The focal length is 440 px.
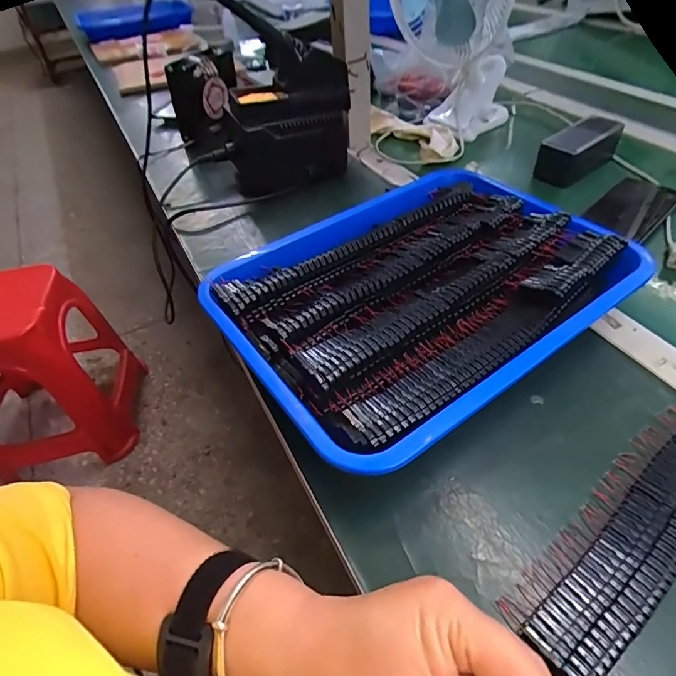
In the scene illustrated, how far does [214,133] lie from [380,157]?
346mm

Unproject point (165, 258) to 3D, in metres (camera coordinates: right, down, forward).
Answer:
(-0.286, -0.132, 0.739)

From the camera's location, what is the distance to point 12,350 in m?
1.004

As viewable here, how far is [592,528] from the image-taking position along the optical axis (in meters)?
0.286

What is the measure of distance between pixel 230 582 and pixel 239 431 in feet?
3.393

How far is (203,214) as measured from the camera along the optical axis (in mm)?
577

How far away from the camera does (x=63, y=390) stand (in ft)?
3.802

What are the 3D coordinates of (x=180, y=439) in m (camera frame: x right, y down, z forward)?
(-0.445, 0.287, 1.260)

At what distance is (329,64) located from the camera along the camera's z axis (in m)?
0.559

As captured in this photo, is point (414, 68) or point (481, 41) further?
point (414, 68)

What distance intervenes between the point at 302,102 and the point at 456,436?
0.469 metres

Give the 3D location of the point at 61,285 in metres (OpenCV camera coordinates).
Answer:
(-0.747, -0.143, 1.202)

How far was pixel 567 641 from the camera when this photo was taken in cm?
23.6

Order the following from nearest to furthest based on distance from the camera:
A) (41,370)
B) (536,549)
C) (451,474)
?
(536,549) → (451,474) → (41,370)

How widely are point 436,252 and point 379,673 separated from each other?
338 mm

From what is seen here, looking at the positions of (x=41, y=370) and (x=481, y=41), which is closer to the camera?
(x=481, y=41)

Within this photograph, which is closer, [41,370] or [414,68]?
[414,68]

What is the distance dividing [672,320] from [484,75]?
519mm

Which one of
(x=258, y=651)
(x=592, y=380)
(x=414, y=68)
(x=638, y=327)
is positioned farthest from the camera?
(x=414, y=68)

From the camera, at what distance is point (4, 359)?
1007 millimetres

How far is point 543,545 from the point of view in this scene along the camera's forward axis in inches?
11.09

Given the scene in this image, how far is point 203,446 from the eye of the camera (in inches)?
49.01

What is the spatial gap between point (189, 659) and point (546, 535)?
8.67 inches
